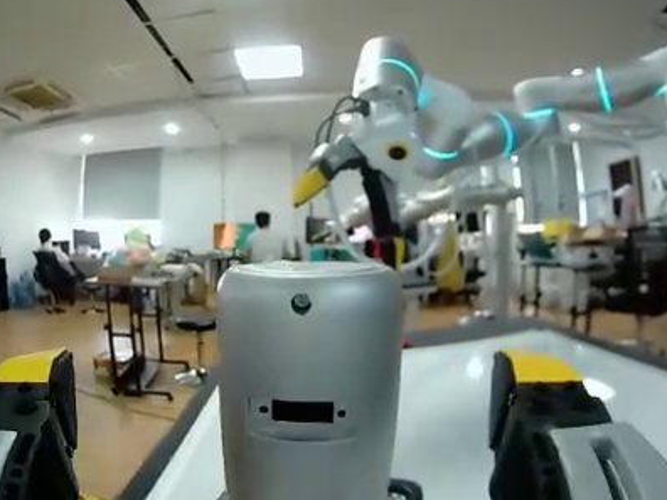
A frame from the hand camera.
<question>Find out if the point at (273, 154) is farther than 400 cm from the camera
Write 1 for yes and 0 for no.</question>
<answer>1</answer>
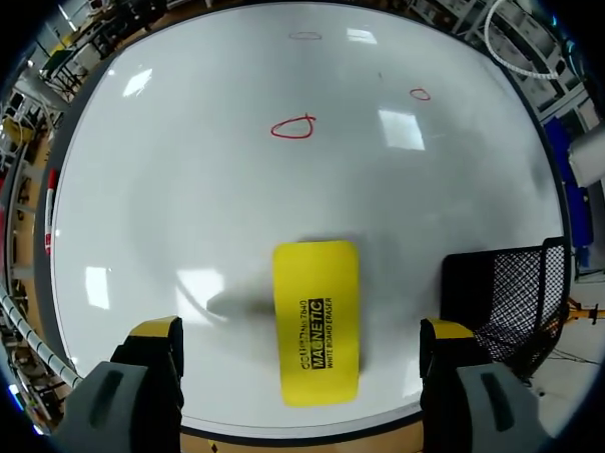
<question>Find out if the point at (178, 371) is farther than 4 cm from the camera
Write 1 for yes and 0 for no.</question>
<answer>1</answer>
